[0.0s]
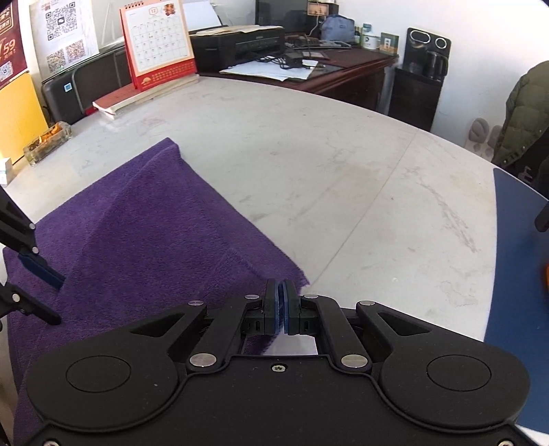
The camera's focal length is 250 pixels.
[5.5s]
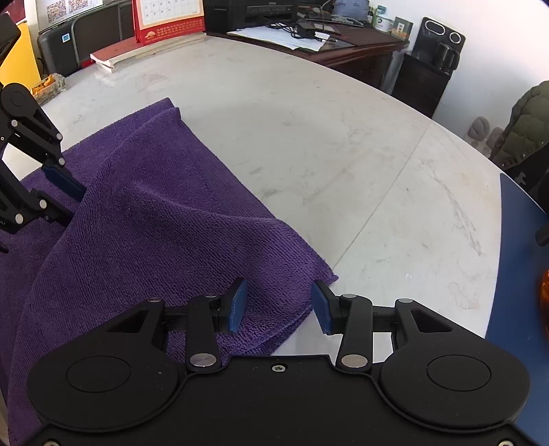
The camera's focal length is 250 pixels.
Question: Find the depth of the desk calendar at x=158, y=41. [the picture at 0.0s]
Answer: Around 46.4 centimetres.

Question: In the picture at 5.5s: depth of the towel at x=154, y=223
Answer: Around 17.2 centimetres.

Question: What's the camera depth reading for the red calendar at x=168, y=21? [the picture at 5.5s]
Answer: Around 41.3 centimetres.

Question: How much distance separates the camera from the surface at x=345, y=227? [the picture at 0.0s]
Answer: Around 23.3 centimetres.

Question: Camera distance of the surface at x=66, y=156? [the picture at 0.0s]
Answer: Around 37.8 centimetres.

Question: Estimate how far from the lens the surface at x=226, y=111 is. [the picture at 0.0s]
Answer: Around 43.1 centimetres.

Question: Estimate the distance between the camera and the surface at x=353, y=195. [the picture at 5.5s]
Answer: Around 23.2 centimetres.

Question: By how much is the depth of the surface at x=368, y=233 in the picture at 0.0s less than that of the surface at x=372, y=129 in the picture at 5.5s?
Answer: 8.1 centimetres.

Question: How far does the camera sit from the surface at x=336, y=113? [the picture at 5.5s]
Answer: Around 32.1 centimetres.

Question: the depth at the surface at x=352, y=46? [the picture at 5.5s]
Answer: Around 70.5 centimetres.

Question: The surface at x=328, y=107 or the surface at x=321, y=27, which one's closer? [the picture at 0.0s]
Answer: The surface at x=328, y=107.

